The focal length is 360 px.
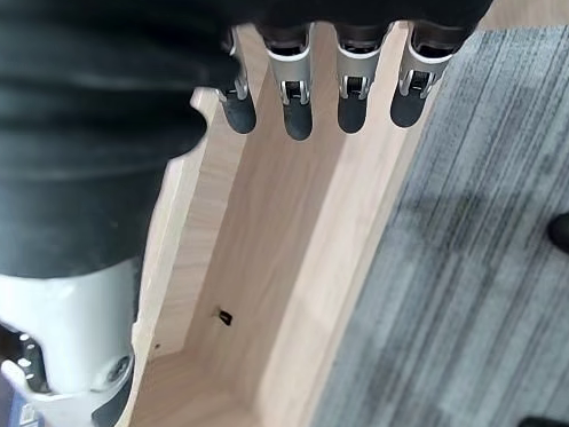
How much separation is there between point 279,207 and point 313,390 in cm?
35.0

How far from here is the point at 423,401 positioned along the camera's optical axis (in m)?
0.620

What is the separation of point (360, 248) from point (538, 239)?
0.863ft

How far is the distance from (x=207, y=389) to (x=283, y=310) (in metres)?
0.227

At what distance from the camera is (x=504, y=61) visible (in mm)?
575

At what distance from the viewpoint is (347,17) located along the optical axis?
0.254 feet

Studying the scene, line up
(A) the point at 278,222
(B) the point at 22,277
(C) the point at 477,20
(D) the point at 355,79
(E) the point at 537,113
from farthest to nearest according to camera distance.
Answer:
(A) the point at 278,222 > (E) the point at 537,113 > (D) the point at 355,79 > (C) the point at 477,20 > (B) the point at 22,277

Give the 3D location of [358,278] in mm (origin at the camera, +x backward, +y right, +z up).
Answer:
(-657, 134, -119)

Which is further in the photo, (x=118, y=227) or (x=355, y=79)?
(x=355, y=79)

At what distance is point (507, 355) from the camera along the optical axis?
554 mm

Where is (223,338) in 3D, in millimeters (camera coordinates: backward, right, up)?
(-775, -131, -267)

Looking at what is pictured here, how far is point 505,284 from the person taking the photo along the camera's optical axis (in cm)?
56.0

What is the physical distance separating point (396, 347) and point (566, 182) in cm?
37.3

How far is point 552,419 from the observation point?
0.520 m

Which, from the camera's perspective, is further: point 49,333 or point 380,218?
point 380,218

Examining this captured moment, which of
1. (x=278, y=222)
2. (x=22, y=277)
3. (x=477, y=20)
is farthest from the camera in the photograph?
(x=278, y=222)

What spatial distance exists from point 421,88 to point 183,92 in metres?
0.115

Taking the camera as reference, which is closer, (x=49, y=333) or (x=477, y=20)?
(x=49, y=333)

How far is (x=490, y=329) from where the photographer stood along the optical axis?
569 mm

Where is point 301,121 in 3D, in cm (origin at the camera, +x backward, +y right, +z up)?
(-17.7, 0.8, 4.5)

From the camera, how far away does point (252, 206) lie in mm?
745

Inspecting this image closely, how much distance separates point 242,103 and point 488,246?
0.558 metres

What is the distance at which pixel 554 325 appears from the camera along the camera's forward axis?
52.5cm
